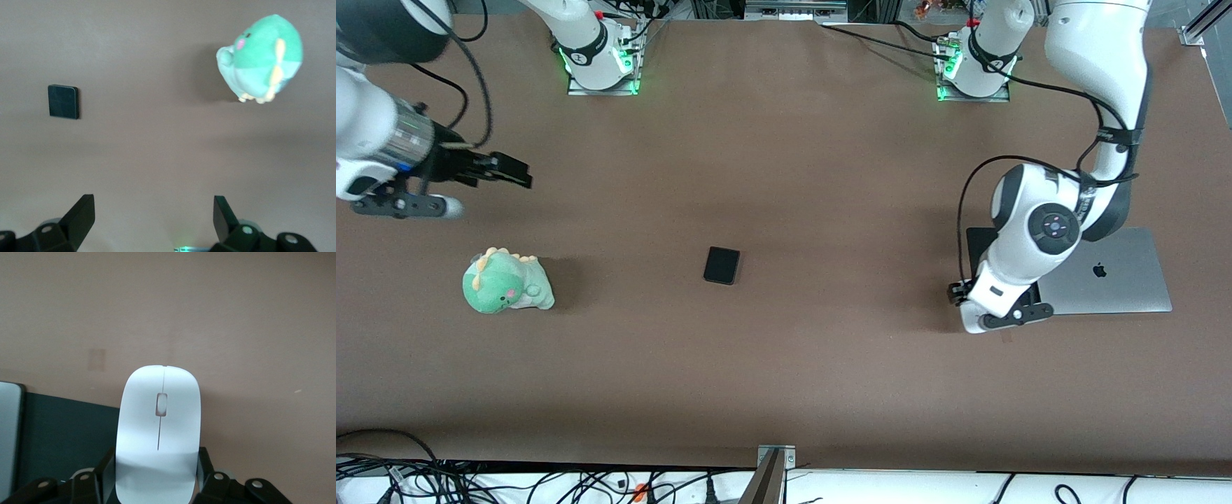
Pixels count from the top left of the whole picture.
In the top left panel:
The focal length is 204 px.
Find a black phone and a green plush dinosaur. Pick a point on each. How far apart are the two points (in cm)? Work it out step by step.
Black phone: at (63, 102), depth ≈ 51.9 cm
Green plush dinosaur: at (262, 58), depth ≈ 30.6 cm
Offset across the image ≈ 41.5 cm
Depth offset = 51.9 - 30.6 = 21.3 cm
Straight-line distance = √(offset across the image² + depth offset²) = √(41.5² + 21.3²) = 46.6 cm
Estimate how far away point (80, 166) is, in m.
0.587
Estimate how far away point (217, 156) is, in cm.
54.7
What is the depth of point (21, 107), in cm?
54.4
